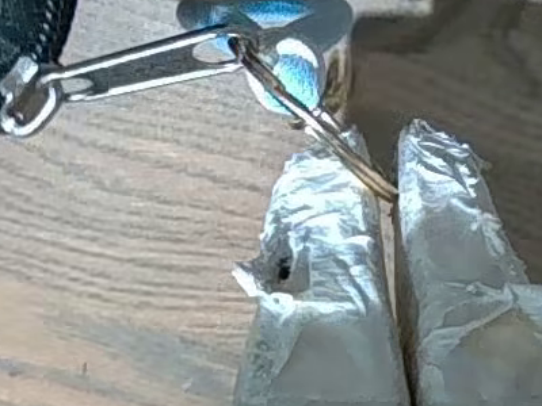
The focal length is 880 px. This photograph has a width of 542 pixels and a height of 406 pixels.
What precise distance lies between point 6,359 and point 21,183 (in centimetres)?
8.2

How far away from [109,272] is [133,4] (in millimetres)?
103

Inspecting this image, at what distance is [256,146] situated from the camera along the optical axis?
299mm

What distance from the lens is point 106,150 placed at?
1.003 feet

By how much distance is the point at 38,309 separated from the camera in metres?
0.34

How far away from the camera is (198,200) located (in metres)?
0.31

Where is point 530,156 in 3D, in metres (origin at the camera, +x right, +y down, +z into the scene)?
(0.087, -0.016, 0.290)

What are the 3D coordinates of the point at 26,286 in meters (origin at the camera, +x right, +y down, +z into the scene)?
(-0.093, 0.032, 0.336)

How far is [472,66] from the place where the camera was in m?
0.28

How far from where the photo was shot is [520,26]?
271 mm

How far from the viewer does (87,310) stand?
339 mm

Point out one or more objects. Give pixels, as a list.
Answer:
- thin metal ring (319, 121)

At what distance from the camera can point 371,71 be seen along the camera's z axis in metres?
0.28
